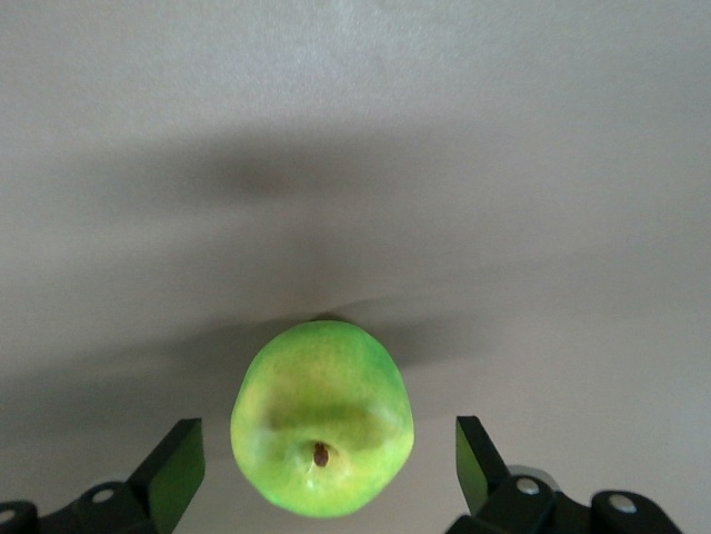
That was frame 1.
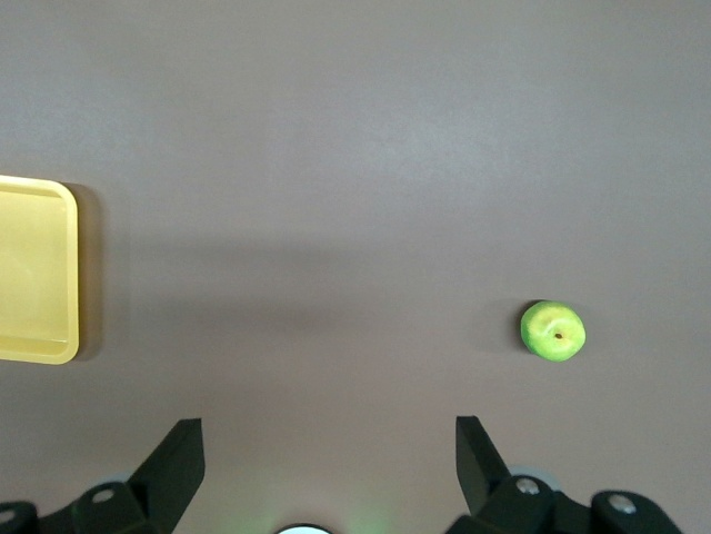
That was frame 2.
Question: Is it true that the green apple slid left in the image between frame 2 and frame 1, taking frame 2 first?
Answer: yes

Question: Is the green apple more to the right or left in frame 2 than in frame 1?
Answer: right

